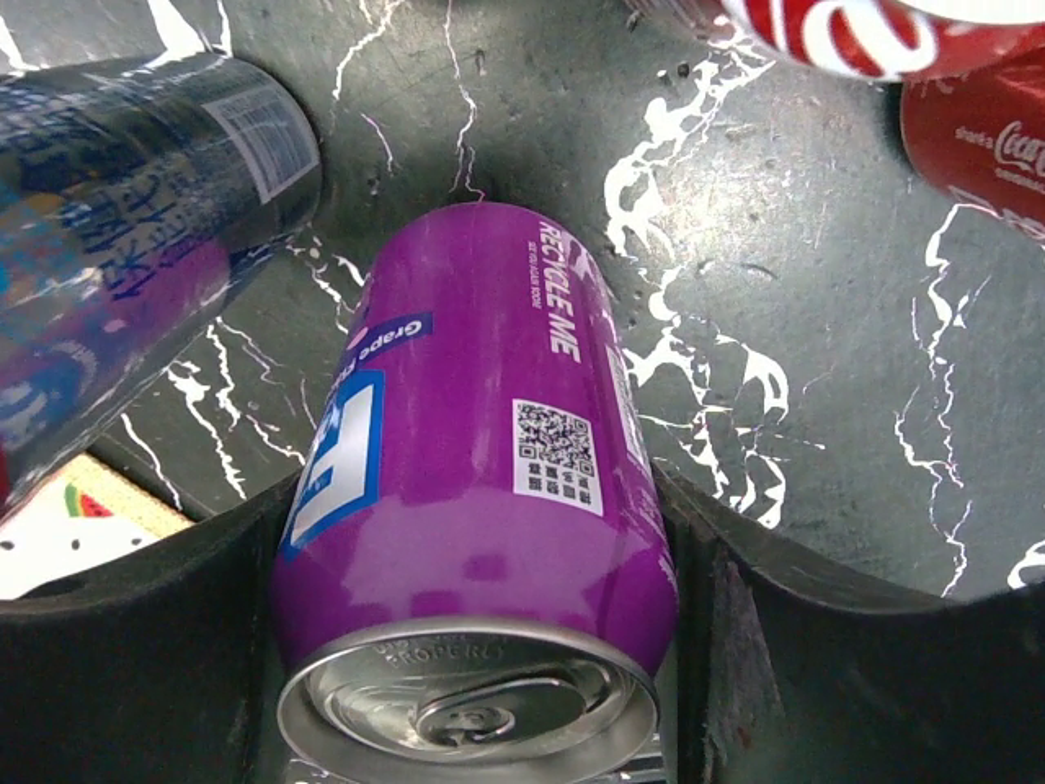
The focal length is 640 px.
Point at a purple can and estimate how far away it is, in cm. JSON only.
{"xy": [477, 592], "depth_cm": 7.9}
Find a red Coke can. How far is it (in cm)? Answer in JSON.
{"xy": [861, 40], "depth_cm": 6.4}
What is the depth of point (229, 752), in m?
0.084
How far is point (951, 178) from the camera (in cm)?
14.6
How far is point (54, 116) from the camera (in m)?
0.096
